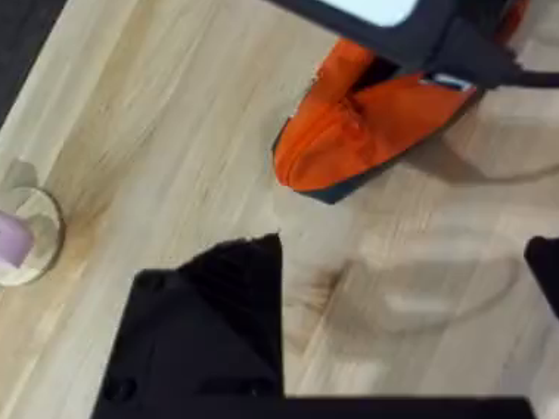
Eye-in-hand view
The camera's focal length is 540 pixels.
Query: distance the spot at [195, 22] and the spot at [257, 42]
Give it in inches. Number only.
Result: 2.9
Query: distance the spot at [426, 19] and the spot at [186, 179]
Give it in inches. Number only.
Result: 13.3
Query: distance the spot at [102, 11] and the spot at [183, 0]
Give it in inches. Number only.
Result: 3.8
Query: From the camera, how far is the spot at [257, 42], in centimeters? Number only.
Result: 50.8
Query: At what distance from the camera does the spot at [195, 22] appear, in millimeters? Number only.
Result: 533
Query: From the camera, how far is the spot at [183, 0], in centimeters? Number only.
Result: 54.3
